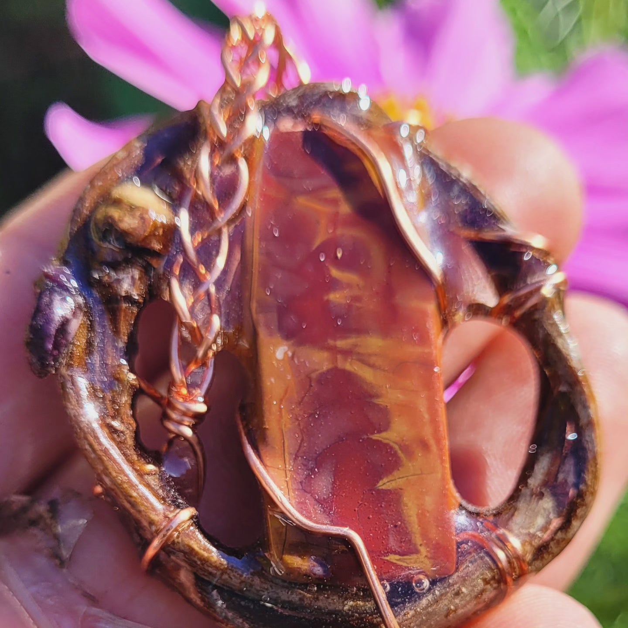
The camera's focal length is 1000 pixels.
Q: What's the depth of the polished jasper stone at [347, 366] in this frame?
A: 9.1 centimetres.
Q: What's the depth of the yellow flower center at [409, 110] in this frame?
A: 11.5 centimetres.
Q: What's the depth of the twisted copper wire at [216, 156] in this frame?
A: 9.0 centimetres.
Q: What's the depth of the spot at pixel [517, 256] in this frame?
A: 9.2 centimetres.
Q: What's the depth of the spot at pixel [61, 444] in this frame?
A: 11.0 centimetres.
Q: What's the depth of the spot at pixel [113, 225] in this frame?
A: 8.9 centimetres.
